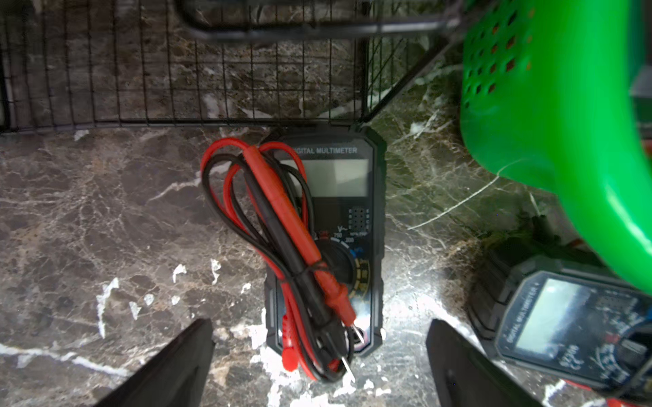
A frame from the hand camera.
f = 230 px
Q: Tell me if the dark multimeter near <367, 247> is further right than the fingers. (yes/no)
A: Yes.
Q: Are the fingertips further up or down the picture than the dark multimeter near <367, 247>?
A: Down.
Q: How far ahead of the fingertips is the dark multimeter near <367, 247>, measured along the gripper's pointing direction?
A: 35 mm.
